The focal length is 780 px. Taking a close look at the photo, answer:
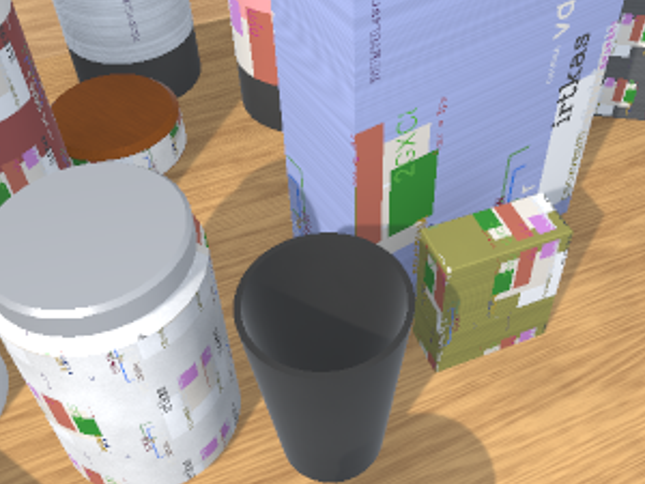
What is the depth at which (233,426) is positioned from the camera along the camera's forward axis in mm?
388

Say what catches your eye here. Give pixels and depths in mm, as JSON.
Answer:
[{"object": "box", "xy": [448, 29], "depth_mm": 315}, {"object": "cup", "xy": [325, 328], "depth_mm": 372}, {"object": "jar", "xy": [115, 321], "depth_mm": 283}, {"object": "can", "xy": [121, 121], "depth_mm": 503}]

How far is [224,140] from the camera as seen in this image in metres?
0.541

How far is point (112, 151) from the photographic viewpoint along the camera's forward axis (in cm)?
48.6

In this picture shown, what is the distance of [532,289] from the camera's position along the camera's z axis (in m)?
0.386

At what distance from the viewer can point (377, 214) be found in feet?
1.223

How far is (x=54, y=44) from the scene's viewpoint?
0.907 m

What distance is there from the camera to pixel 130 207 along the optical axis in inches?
12.10

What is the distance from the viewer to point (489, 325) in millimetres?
397
